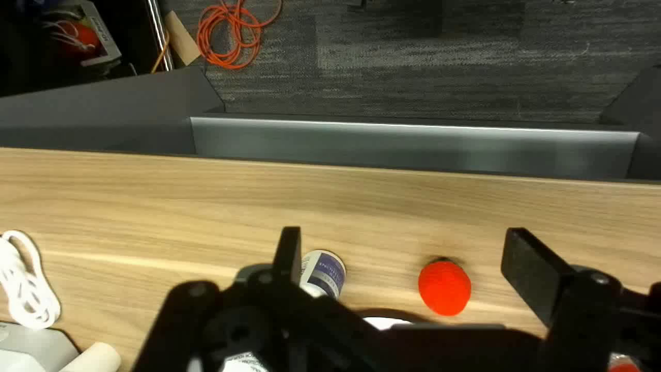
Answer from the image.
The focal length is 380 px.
the blue-labelled bottle seen at (326,269) z-depth:
13.2 inches.
the spot at (210,351) distance from viewpoint:
4.2 inches.
sensor-to-spot at (538,29) distance:
46.1 inches.
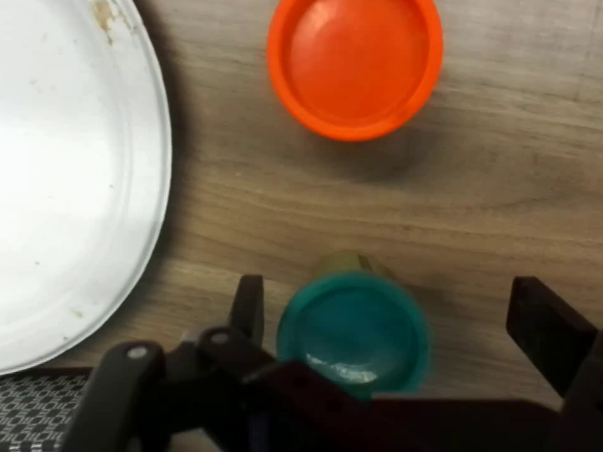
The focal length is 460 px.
the white plate seen at (23,206) z-depth:
8.2 inches.
the spot at (178,257) distance from viewpoint:
8.2 inches.
sensor-to-green tub seen at (355,333) distance:
6.1 inches.
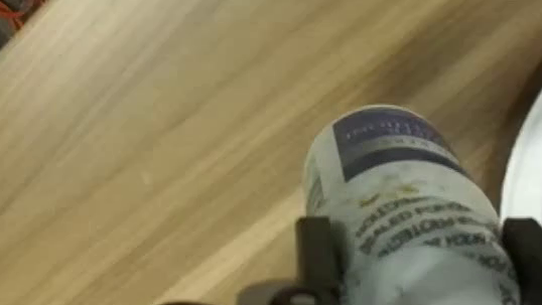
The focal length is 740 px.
the white bottle seen at (388,148) z-depth:
7.3 inches.
the spot at (118,23) distance from viewpoint:
10.8 inches.
sensor-to-spot at (141,301) distance:
12.9 inches.
